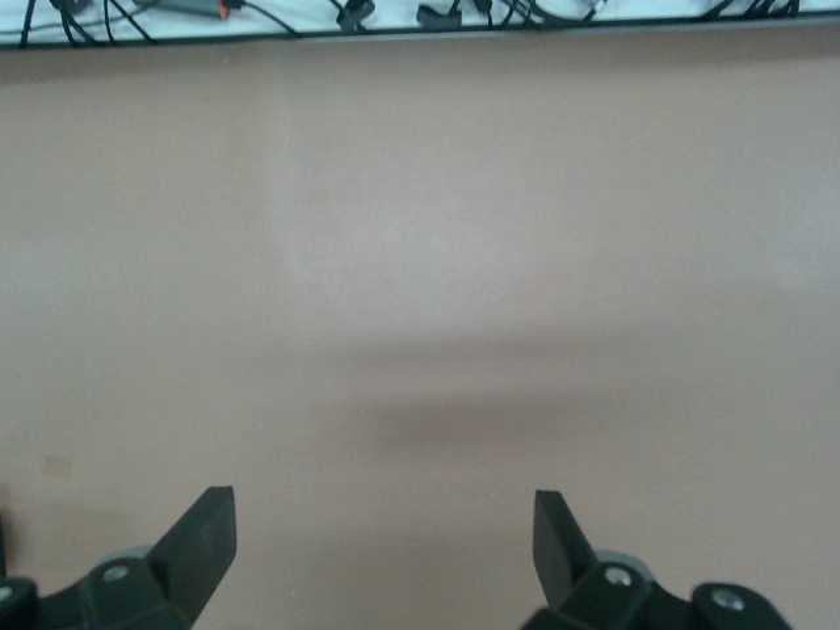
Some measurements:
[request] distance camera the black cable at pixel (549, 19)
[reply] about 51.7 cm
